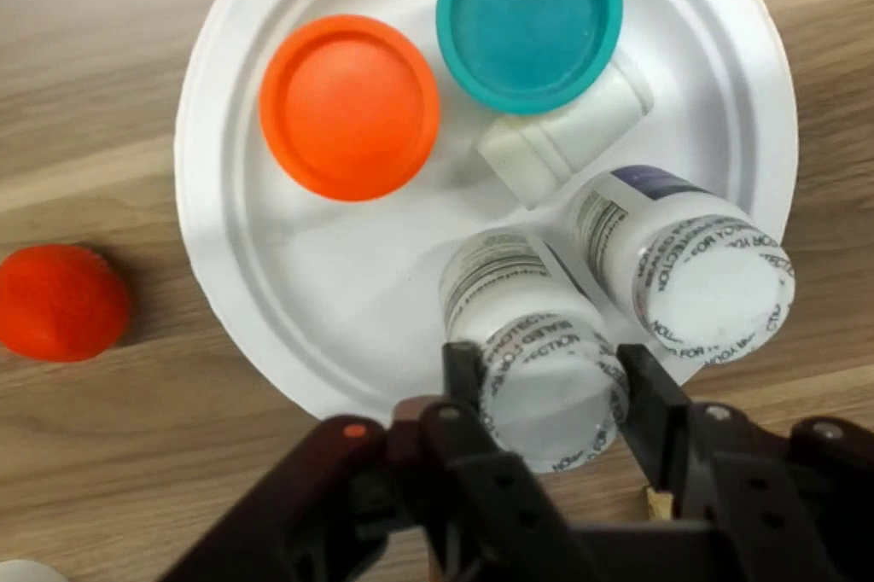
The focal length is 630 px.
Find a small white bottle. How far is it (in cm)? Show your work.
Location: (567, 140)
Endpoints: (500, 177), (633, 65)
Apparent span = √((633 - 500)² + (177 - 65)²) = 174 px
Real span ≈ 5.4 cm
Distance from the camera = focal length · real span / apparent span = 630 · 5.4 / 174 = 19.6 cm
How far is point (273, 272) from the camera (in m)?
0.241
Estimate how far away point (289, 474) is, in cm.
10.5
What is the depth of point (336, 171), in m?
0.183
